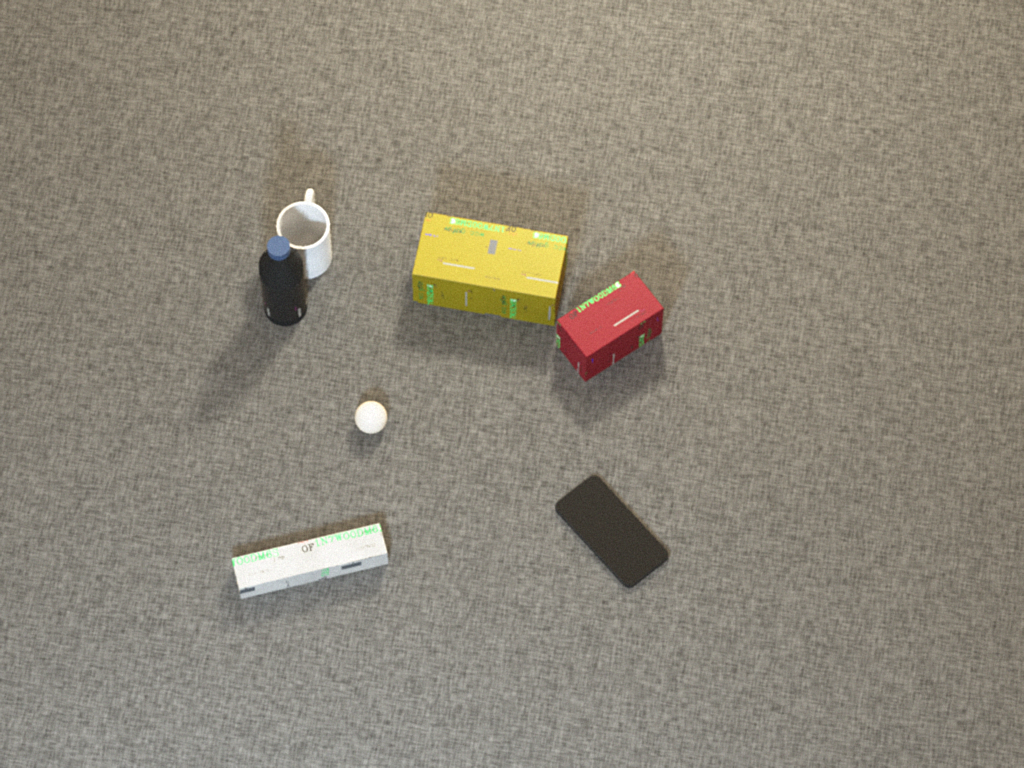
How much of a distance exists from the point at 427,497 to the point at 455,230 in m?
0.365

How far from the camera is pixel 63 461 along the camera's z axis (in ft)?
16.642

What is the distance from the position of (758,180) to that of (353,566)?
2.617 ft

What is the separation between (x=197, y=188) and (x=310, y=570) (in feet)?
1.985

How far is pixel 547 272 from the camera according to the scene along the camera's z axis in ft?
16.714

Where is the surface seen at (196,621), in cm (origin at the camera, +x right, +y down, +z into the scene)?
(-41.2, 31.0, 497.9)

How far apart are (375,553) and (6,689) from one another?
509 millimetres

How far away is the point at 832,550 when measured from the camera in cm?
502.3

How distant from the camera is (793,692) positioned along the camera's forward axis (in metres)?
4.941

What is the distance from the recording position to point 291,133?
5.279 meters

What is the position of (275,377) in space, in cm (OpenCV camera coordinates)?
(-31.8, -0.9, 512.4)

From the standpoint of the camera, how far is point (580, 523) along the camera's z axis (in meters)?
5.029

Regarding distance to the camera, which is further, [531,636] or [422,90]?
[422,90]

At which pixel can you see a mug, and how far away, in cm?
(307, 234), 520.9 cm

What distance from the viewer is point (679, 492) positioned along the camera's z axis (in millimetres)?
5057

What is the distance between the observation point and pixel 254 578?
195.42 inches
